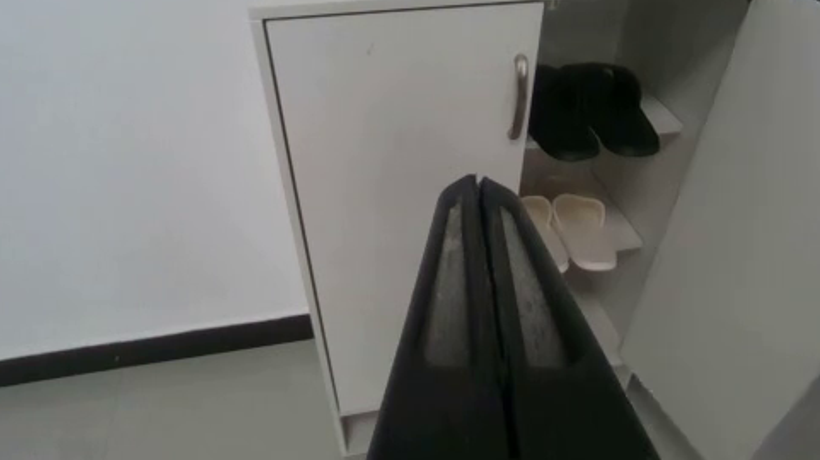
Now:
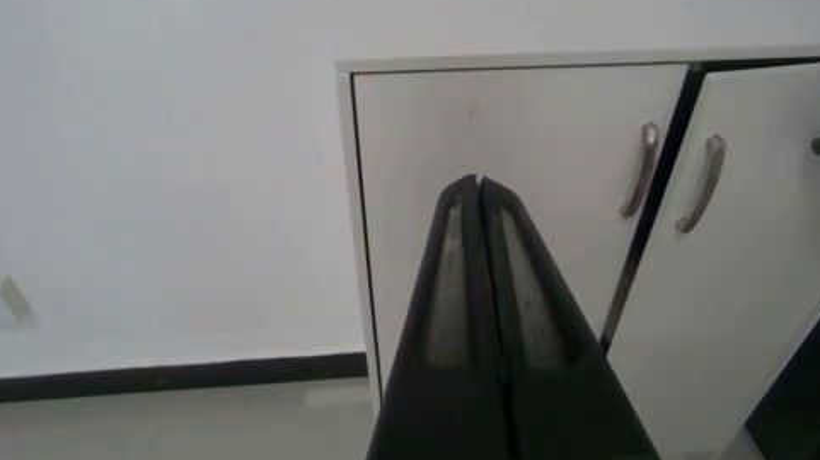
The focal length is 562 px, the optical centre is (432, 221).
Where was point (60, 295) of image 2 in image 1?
[9, 277]
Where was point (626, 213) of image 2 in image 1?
[512, 137]
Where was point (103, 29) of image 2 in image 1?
[36, 10]
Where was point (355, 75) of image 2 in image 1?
[267, 21]
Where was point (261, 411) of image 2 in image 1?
[217, 378]
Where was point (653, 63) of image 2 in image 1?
[521, 2]
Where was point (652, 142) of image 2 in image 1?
[524, 71]
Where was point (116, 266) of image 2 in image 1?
[64, 243]
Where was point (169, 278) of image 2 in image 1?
[117, 252]
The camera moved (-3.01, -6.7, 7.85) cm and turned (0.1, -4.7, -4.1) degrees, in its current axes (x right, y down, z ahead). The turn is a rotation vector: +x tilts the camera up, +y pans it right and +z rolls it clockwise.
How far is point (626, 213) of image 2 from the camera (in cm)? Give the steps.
Match in image 1: (512, 137)
Lens distortion: small
With the camera's turn undone = (512, 137) rotated by (-0.1, 4.7, 4.1) degrees = (566, 144)
Parallax in y = 144 - 213 = -69 px
Pixels from centre = 144 - 221 = -77 px
Depth = (focal length · move down - pixels from centre · move ahead) / parallax = (562 · (-6.7) - (-77) · 7.85) / (-69) = (-3765.4 - (-604.45)) / (-69) = -3160.95 / (-69) = 45.8 cm
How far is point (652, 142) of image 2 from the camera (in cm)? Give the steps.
Match in image 1: (524, 71)
Lens distortion: small
With the camera's turn undone = (524, 71) rotated by (-0.1, 4.7, 4.1) degrees = (583, 78)
Parallax in x = 583 - 652 = -69 px
Pixels from centre = 583 - 432 = 151 px
Depth = (focal length · move right - pixels from centre · move ahead) / parallax = (562 · (-3.01) - 151 · 7.85) / (-69) = (-1691.62 - 1185.35) / (-69) = -2876.97 / (-69) = 41.7 cm
